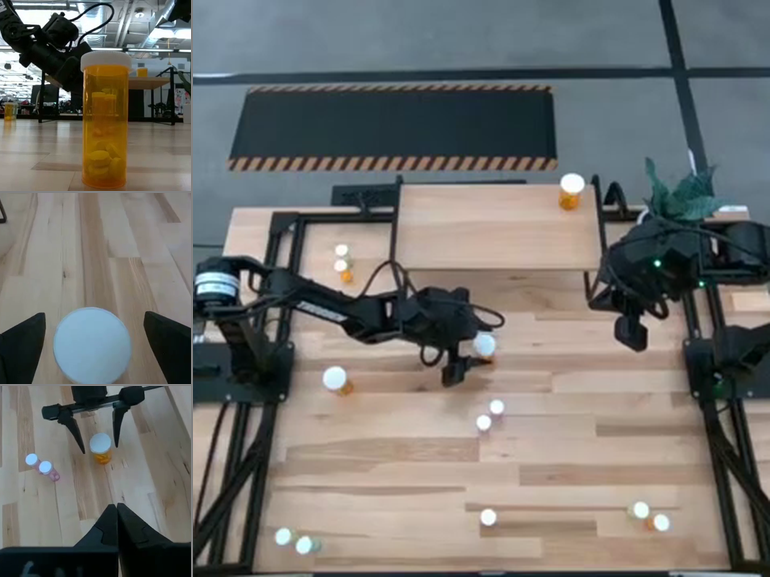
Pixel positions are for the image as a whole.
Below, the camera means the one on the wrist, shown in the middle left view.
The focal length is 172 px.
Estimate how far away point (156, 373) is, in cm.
14.7
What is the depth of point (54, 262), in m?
0.226
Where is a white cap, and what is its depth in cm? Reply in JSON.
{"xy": [92, 344], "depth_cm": 9.5}
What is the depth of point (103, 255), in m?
0.234
